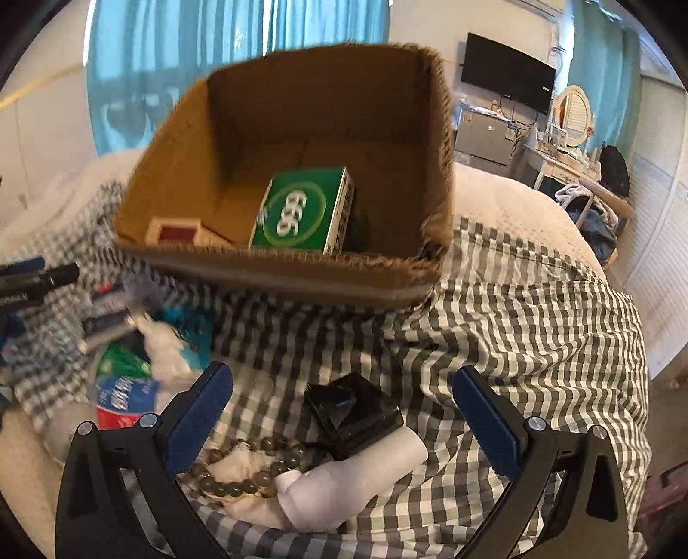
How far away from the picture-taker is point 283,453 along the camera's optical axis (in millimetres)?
169

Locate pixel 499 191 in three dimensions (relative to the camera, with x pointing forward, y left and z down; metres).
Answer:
(0.347, -0.244, -0.155)

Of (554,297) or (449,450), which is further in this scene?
(554,297)

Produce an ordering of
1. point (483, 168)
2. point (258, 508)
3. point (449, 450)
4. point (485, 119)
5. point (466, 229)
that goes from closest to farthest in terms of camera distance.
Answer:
1. point (258, 508)
2. point (449, 450)
3. point (466, 229)
4. point (485, 119)
5. point (483, 168)

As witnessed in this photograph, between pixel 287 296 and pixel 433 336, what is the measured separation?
13.4 centimetres

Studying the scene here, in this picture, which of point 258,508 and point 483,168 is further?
point 483,168

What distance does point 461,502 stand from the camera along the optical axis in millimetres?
126

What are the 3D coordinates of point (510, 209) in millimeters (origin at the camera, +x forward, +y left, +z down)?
(306, -232, -113)

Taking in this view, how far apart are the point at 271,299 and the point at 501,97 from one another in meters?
2.084

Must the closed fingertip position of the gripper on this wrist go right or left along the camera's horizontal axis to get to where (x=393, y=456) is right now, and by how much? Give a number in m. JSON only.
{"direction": "right", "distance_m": 0.030}

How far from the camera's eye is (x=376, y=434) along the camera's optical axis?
5.95 inches

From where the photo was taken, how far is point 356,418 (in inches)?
6.07

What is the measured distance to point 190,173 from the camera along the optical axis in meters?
0.249

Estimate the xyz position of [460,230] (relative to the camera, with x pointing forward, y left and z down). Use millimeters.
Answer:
(262, -125, -64)

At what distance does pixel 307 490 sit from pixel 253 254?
139 millimetres

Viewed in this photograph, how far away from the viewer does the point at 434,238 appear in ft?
0.410

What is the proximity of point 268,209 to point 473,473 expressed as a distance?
271mm

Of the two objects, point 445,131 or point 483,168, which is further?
point 483,168

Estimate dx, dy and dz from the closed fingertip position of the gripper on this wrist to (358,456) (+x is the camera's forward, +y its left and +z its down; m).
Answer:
(0.012, -0.008, 0.067)

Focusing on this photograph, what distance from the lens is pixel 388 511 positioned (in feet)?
0.415

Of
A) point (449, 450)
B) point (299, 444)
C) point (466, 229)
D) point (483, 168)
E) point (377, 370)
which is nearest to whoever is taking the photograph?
point (449, 450)

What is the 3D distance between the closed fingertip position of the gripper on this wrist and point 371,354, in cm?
10.8

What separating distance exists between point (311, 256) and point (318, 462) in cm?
15.0

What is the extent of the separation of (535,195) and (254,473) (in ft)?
1.872

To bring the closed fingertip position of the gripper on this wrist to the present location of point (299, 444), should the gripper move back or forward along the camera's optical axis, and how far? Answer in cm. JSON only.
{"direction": "forward", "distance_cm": 4.6}

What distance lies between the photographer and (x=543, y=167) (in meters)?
1.201

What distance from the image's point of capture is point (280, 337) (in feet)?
0.797
